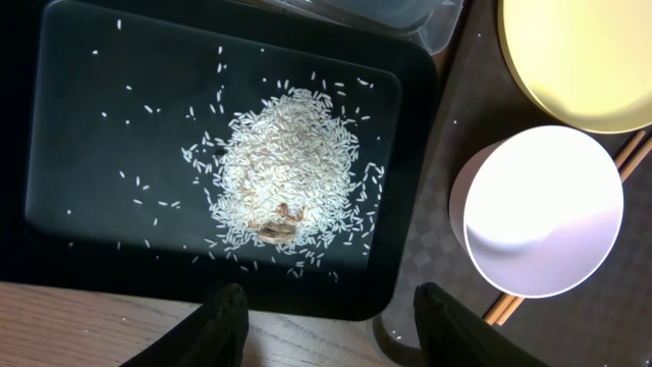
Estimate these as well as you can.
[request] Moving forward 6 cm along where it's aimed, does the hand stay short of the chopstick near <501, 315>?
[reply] yes
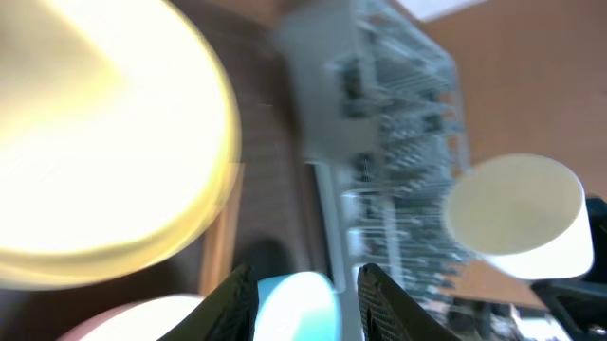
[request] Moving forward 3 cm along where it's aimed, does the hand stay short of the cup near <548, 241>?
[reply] yes
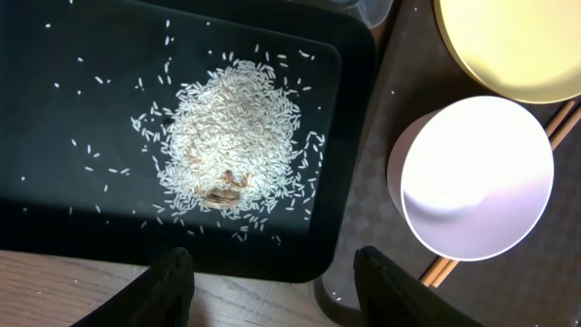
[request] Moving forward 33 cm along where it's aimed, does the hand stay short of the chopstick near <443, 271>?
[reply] no
